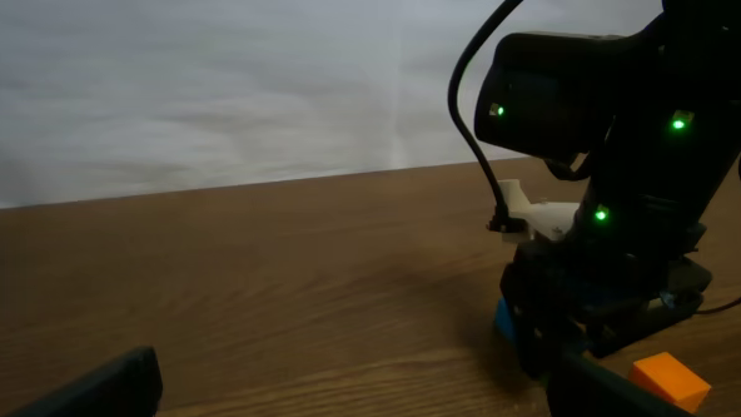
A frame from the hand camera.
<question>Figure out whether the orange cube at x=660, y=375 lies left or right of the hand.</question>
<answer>Right.</answer>
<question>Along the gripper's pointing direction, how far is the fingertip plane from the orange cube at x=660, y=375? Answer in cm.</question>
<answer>10.7cm.</answer>
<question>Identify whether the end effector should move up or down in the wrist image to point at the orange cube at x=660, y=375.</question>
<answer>Down.</answer>
